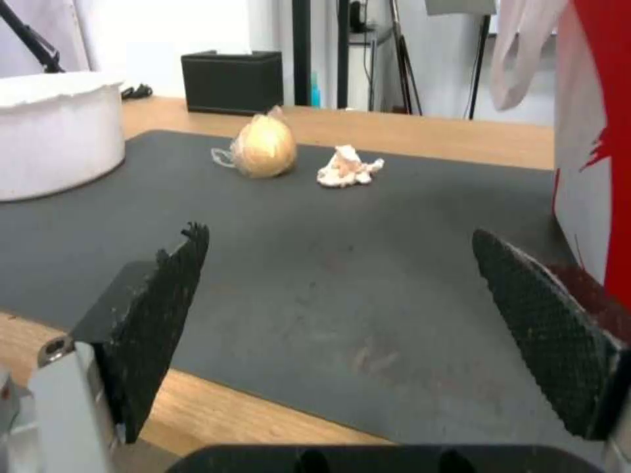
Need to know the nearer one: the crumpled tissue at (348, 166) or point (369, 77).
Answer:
The crumpled tissue at (348, 166).
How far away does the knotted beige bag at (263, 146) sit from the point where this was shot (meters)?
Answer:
0.439 meters.
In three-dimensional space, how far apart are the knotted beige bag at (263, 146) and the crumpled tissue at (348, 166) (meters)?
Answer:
0.117 meters.
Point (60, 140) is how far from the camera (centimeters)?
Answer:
40.1 centimeters.
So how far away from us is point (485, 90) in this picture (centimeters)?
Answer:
253.1 centimeters.
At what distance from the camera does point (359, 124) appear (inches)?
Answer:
26.3 inches.
